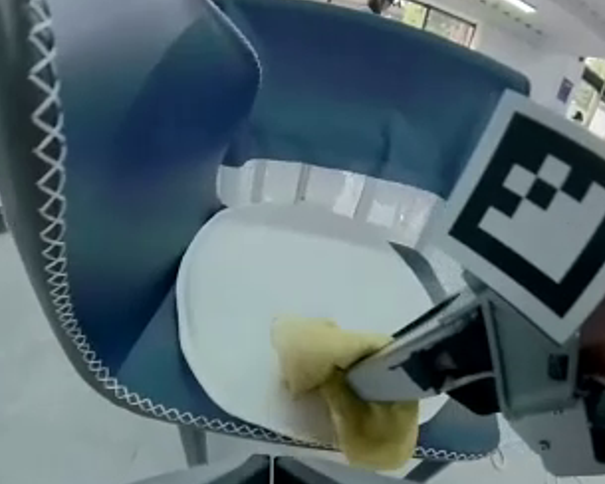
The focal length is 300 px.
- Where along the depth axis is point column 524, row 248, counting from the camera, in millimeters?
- 95 mm
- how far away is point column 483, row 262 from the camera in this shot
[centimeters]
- 10.5 cm
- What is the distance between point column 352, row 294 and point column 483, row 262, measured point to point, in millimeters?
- 242 mm
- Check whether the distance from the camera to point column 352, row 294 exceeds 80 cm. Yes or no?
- No
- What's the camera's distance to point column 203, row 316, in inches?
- 10.2 in
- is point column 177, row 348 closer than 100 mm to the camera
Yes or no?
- No
